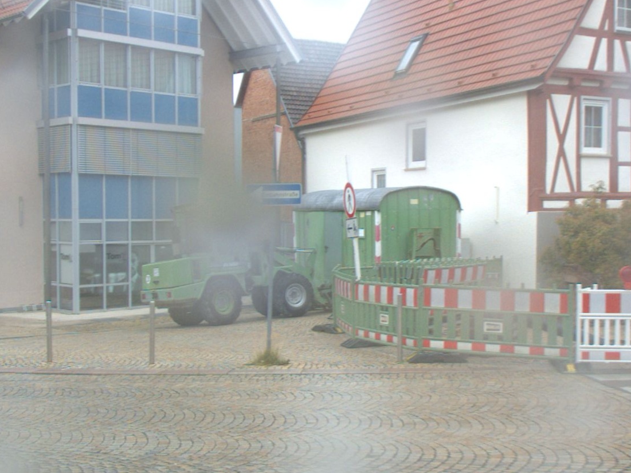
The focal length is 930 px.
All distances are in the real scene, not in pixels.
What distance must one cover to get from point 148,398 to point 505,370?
477 centimetres

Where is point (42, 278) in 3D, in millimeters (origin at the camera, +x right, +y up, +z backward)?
(-9399, -1370, -32095)

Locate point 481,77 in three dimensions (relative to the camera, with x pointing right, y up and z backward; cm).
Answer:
(408, 373, -2282)

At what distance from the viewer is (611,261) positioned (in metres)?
18.8

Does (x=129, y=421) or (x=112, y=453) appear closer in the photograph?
(x=112, y=453)

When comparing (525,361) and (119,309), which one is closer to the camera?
(525,361)

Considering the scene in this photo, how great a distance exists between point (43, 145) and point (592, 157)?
18890 mm

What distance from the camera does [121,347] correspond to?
16.2 m

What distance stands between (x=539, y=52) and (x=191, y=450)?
51.5ft

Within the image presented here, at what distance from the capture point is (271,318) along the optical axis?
2164 centimetres

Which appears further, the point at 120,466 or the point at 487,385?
the point at 487,385

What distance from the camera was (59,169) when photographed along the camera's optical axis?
102 feet

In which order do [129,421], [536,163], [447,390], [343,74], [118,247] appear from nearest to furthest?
[129,421] → [447,390] → [536,163] → [343,74] → [118,247]

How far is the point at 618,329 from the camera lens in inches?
659

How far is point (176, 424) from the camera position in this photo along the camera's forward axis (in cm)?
924

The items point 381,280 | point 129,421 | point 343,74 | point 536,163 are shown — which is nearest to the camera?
point 129,421

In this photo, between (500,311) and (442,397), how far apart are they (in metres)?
2.56

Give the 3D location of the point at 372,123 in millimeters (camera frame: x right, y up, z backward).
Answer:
(1680, 3143, -27194)

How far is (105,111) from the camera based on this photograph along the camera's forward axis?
31.3 metres

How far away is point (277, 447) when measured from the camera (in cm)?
811

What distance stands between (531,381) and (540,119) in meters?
9.73

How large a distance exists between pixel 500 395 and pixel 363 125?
17887mm

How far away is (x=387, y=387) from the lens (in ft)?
36.9
